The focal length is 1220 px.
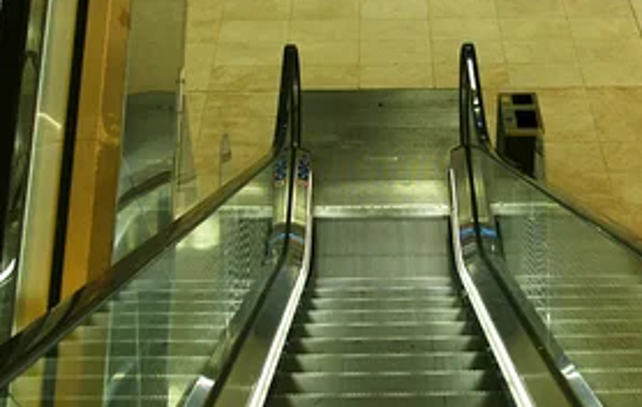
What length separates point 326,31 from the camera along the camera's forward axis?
10.6 meters

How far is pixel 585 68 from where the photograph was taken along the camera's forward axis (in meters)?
9.97

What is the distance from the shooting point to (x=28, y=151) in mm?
3614

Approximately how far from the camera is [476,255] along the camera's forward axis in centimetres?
720

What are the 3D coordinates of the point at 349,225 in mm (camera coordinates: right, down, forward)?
(197, 148, 8320)

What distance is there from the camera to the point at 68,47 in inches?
168

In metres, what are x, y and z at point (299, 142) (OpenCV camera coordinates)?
(-0.15, -0.44, 8.71)

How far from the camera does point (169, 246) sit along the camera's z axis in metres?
3.60

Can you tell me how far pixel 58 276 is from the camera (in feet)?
13.1

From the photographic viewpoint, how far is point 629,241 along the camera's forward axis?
3.72 m

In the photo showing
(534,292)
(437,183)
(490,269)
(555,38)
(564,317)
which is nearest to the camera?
(564,317)

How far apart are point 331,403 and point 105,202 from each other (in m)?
1.26

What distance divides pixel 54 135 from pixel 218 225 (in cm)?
106

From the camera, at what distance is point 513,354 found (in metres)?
5.09

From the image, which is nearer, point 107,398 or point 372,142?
point 107,398

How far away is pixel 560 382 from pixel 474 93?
3.82 meters

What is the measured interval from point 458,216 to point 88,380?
4990 mm

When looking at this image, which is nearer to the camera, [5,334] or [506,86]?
[5,334]

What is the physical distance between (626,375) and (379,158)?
5243 mm

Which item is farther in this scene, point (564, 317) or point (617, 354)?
point (564, 317)

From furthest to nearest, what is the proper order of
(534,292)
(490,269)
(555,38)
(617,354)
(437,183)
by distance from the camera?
(555,38), (437,183), (490,269), (534,292), (617,354)

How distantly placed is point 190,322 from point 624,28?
725 cm

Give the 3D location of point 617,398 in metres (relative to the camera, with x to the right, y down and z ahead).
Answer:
(0.94, 0.62, 3.86)
